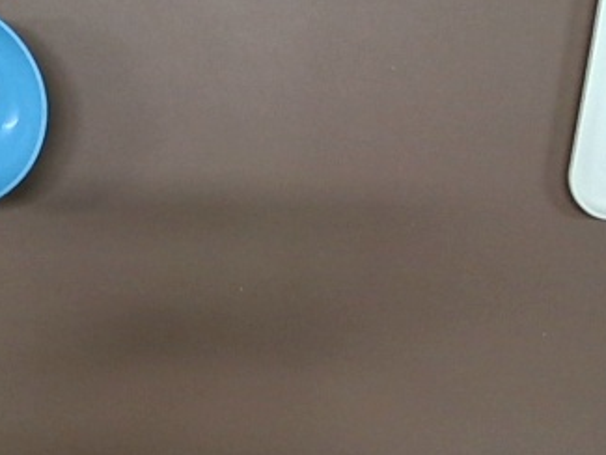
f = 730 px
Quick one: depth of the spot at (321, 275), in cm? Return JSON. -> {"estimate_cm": 54}
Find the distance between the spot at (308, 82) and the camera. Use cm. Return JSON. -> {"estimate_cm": 51}
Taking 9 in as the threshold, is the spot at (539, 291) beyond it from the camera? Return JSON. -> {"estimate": true}
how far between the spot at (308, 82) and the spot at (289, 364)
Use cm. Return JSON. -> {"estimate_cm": 21}
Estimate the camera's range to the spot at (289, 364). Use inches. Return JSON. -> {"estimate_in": 22}
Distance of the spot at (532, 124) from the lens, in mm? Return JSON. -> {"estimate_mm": 535}
